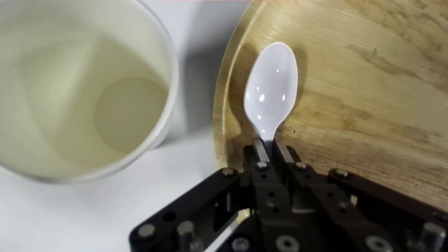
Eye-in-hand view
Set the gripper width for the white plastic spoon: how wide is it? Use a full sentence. To fit around the white plastic spoon, the fingers should spread 0.036 metres.
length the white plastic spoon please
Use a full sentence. The actual length of the white plastic spoon is close to 0.060 metres.
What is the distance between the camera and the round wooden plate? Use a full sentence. The round wooden plate appears at a camera distance of 0.171 metres.
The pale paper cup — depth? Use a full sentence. The camera sees the pale paper cup at a depth of 0.168 metres.
